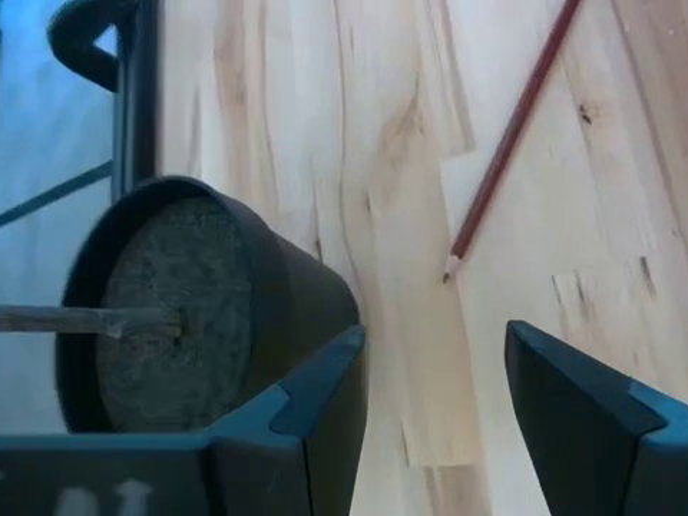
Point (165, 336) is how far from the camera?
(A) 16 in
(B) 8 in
B
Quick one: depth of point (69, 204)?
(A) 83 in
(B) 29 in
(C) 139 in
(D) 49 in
A
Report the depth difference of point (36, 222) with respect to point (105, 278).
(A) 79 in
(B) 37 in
A
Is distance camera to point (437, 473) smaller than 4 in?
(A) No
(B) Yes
A
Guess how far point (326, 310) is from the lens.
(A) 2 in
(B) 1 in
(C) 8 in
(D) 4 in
C
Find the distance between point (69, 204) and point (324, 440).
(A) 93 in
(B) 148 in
A
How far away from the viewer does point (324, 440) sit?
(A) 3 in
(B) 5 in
A
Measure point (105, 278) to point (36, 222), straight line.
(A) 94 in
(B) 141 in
A
